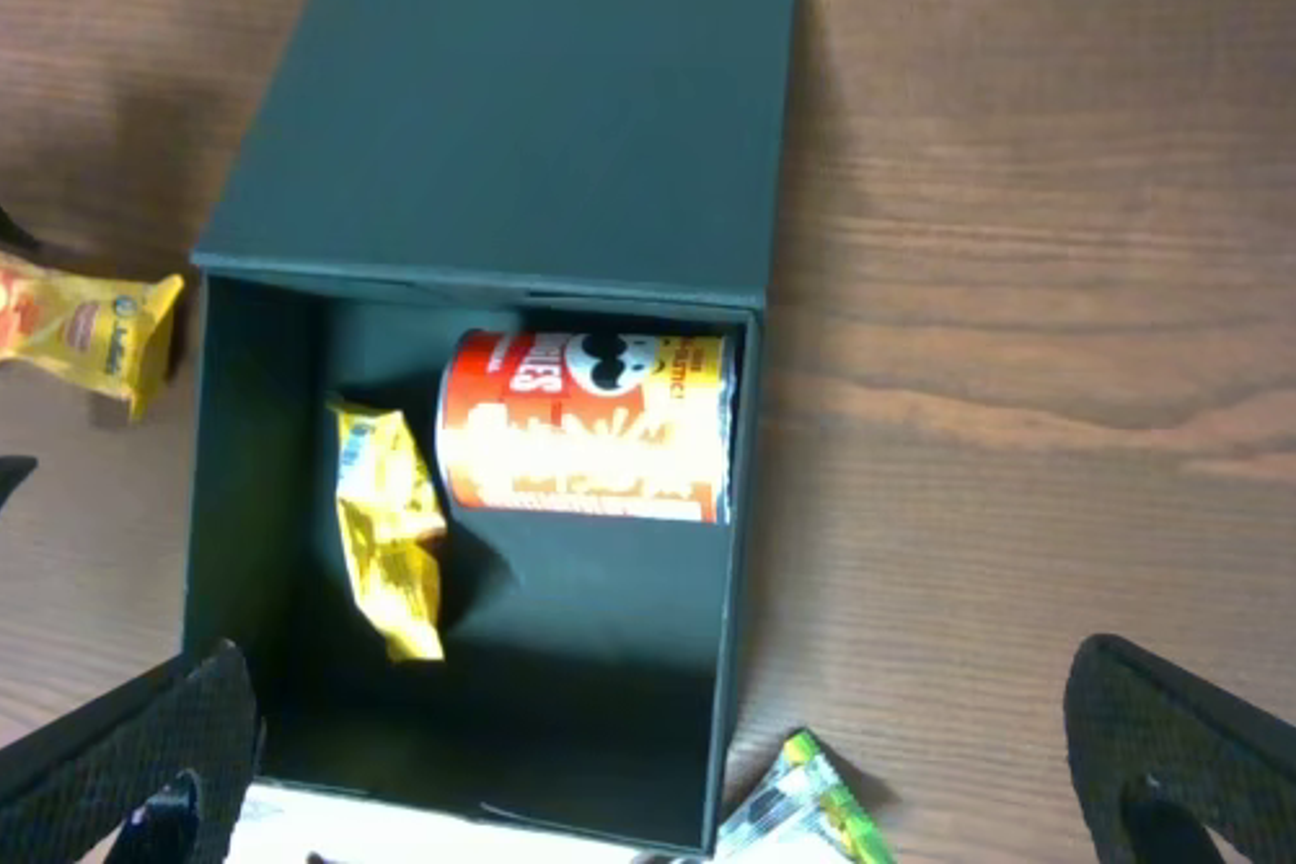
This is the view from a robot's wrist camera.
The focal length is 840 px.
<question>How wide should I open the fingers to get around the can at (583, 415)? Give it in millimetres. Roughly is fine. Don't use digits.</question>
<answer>sixty-three millimetres</answer>
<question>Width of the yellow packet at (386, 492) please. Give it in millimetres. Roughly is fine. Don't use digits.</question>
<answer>forty millimetres</answer>
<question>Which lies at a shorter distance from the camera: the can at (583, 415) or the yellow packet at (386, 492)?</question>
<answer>the can</answer>
